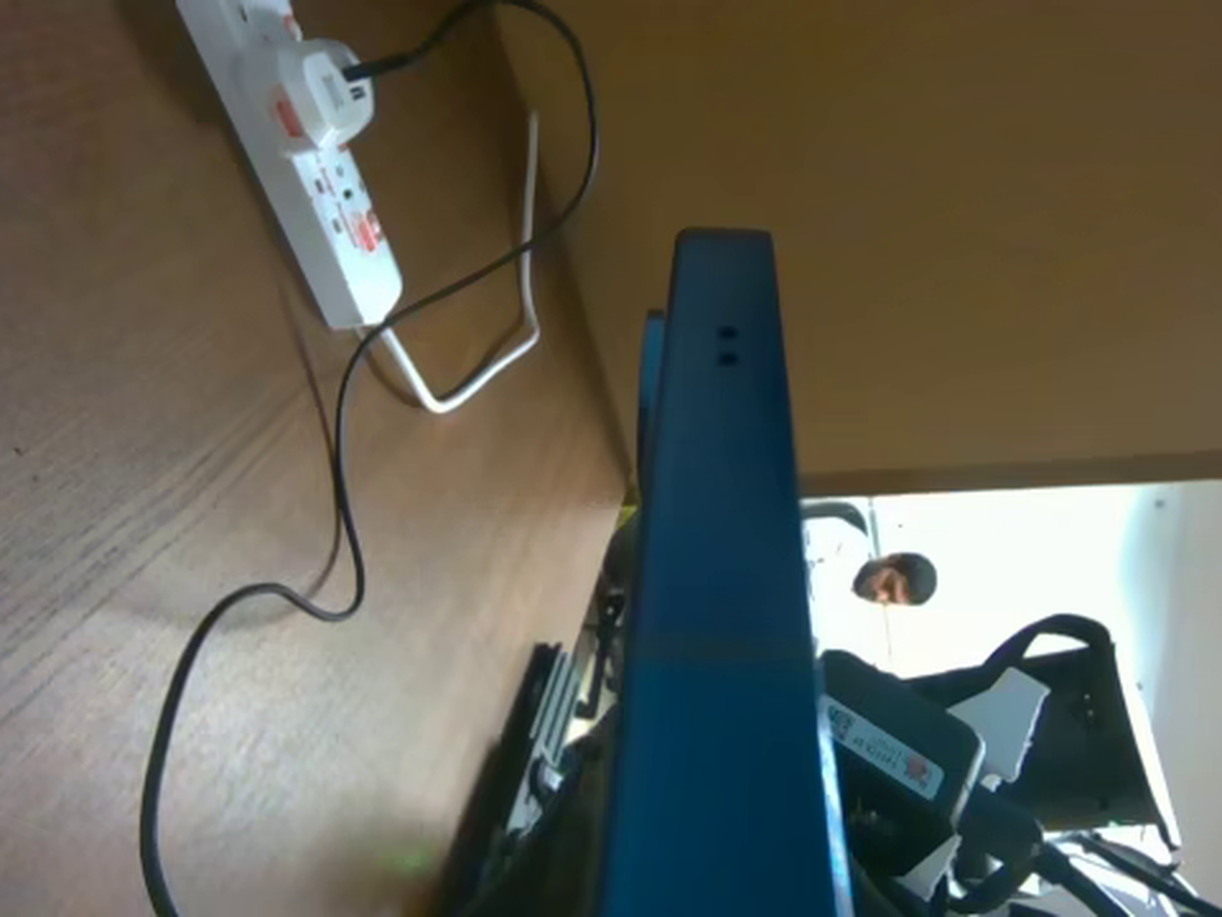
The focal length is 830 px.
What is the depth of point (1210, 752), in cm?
326.8
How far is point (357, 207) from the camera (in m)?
0.488
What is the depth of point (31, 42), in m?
0.330
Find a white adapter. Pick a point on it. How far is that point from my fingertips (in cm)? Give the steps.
Where the fingertips would meet: pixel (697, 753), depth ≈ 9.5 cm
White adapter: pixel (301, 110), depth ≈ 40.7 cm
Forward = object depth − fingertip depth = 40.7 − 9.5 = 31.2 cm
Right of the fingertips ≈ -19.9 cm
Down from the fingertips ≈ -20.7 cm
Total distance = √(forward² + right² + down²) = √(31.2² + (-19.9)² + (-20.7)²) = 42.4 cm
